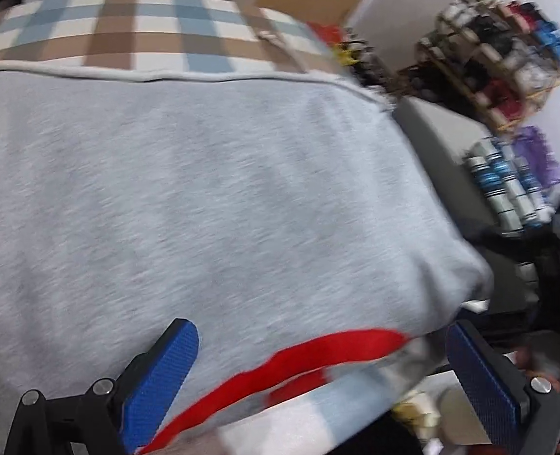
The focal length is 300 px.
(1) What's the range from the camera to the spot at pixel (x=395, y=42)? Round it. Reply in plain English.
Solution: The spot at pixel (x=395, y=42) sits about 138 cm away.
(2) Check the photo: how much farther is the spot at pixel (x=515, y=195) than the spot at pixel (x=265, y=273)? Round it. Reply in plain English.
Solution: It's 13 cm farther away.
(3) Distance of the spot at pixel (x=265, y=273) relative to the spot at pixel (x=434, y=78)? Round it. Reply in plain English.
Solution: Close to 142 cm.
